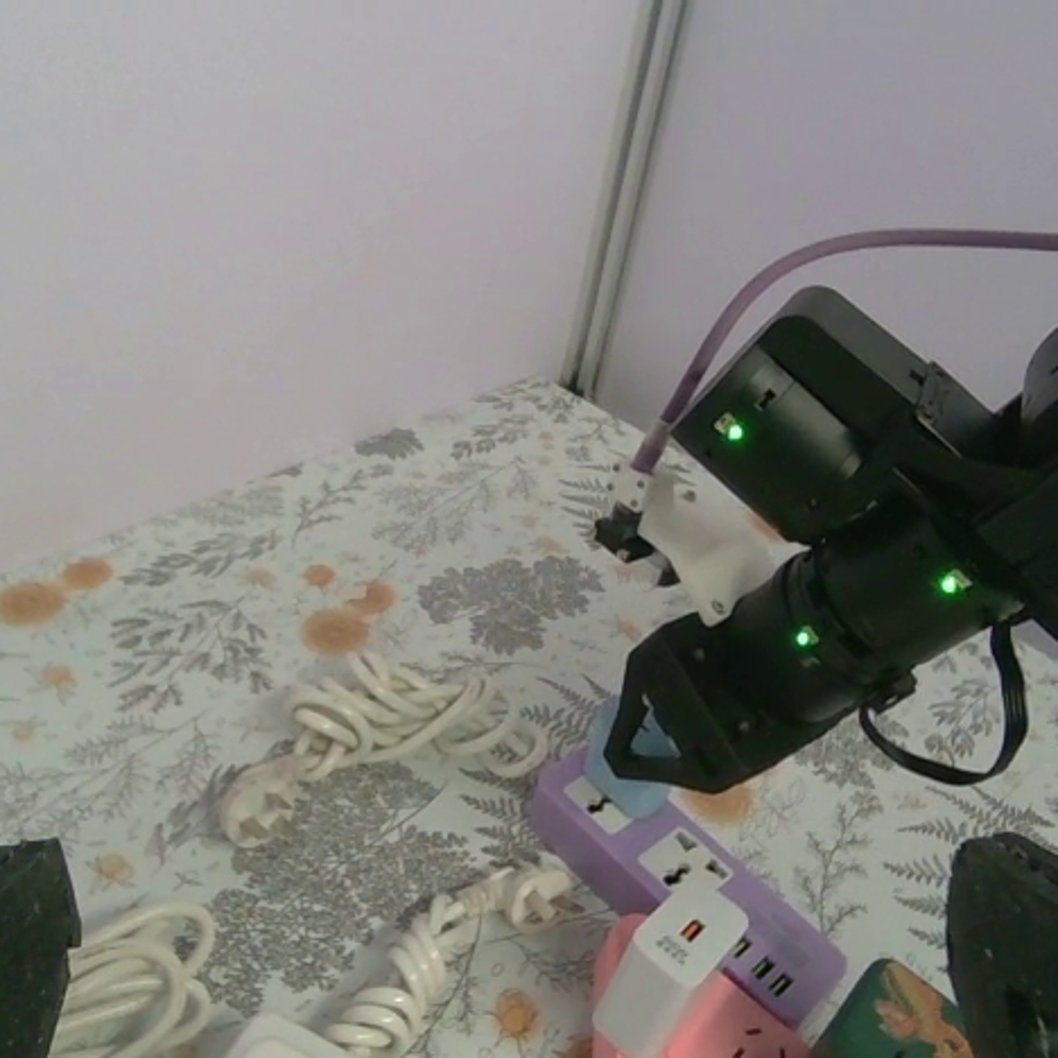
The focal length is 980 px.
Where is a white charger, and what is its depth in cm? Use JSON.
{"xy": [677, 980], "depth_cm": 34.4}
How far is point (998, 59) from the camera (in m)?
0.625
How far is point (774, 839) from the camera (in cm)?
51.3
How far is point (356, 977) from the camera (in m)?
0.420
